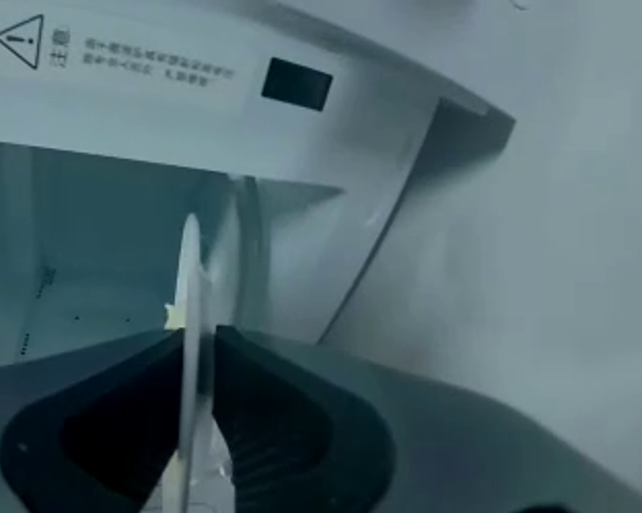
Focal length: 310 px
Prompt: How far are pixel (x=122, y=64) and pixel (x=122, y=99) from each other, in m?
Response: 0.009 metres

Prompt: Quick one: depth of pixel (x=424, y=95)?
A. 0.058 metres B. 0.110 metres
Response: B

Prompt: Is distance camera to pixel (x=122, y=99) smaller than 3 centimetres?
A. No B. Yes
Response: A

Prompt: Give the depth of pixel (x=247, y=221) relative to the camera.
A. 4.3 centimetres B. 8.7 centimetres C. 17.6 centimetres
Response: C

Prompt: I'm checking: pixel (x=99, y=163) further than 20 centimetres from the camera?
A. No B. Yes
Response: B

